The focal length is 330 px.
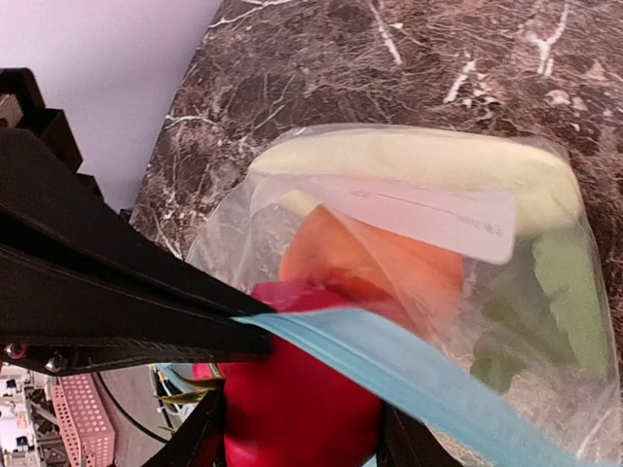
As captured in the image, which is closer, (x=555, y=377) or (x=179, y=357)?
(x=179, y=357)

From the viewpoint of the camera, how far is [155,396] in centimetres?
41.8

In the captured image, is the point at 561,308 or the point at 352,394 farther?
the point at 561,308

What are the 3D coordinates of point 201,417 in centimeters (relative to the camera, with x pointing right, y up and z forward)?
(-2.6, -4.7, 7.3)

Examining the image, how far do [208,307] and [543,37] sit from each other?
256 mm

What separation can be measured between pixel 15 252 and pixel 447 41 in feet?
0.895

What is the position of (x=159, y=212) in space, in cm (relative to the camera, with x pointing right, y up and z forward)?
(-20.4, 3.0, 44.4)

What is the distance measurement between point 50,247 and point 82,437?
2.119 ft

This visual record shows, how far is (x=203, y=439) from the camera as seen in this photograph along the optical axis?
0.070 m

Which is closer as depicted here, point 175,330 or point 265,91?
point 175,330

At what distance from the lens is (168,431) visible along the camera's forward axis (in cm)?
38.1

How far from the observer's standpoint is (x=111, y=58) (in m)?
0.405

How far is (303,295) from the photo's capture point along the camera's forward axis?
100 millimetres

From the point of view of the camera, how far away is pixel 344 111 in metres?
0.262

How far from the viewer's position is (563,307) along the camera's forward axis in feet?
0.456

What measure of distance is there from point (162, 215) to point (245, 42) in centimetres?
25.8

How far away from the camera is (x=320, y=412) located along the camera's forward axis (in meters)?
0.075
